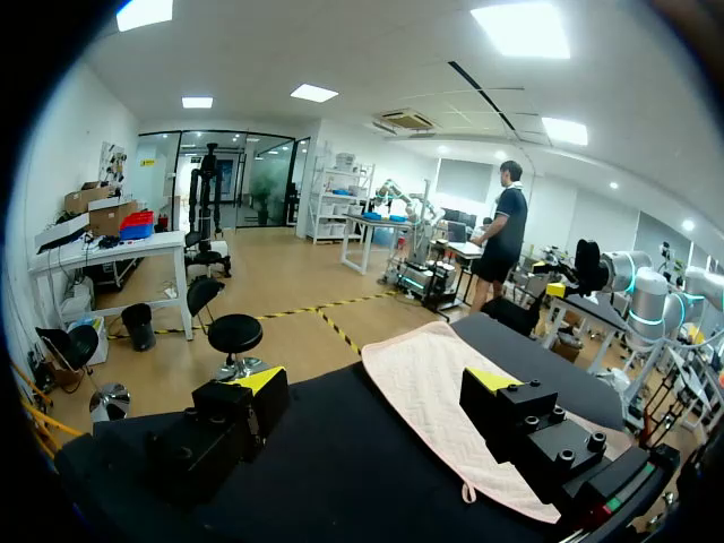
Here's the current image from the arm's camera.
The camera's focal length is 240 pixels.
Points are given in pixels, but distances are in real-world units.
**The point at <200, 320> and the point at <270, 182>: distance? Answer in a sentence.**
They're about 11 feet apart.

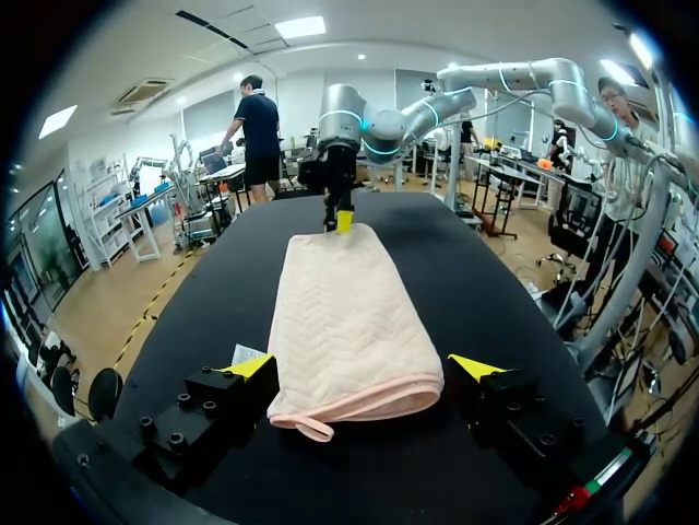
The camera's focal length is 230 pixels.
**The point at <476, 319> and the point at <276, 455>: distance? Answer in a sentence.**
They're about 1 foot apart.

